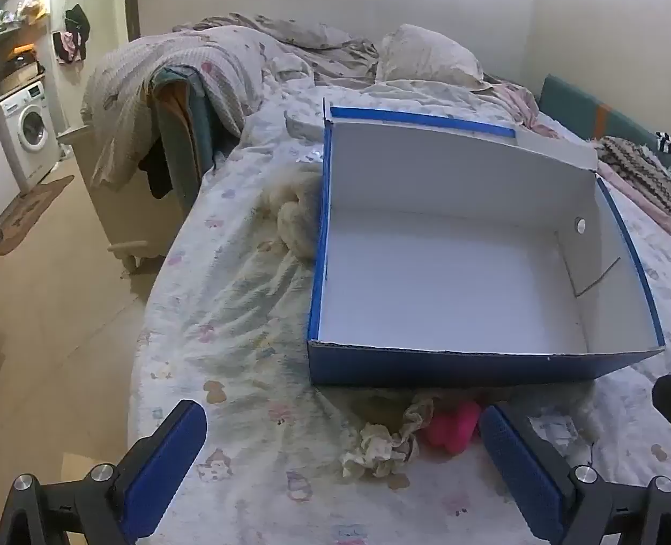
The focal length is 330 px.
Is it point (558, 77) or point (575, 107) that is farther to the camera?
point (558, 77)

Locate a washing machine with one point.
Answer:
(29, 127)

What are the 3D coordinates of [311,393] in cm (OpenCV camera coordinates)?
(-2.1, 10.3, 26.8)

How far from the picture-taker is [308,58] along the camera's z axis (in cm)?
117.6

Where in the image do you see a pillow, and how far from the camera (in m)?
(422, 56), 1.019 m

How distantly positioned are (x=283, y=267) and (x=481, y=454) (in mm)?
285

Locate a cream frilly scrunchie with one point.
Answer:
(380, 444)

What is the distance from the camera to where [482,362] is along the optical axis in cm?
19.9

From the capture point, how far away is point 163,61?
429mm

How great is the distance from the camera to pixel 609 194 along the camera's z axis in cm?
28.3

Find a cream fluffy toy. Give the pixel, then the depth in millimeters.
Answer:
(296,219), 366 millimeters

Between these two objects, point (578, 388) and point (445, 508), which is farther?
point (578, 388)

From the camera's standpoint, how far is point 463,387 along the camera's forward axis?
0.272 m

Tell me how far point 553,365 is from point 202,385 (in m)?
0.294

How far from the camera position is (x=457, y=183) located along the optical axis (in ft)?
1.154

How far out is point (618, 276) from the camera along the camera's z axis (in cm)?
26.8

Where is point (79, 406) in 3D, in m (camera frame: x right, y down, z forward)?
(-0.736, 0.354, 0.669)

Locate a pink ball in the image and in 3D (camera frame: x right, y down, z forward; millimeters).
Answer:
(451, 426), at (90, 118, 225)

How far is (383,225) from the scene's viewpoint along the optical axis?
15.25 inches

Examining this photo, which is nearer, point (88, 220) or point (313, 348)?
point (313, 348)

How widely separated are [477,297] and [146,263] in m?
1.112

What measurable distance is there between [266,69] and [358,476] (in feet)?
3.688
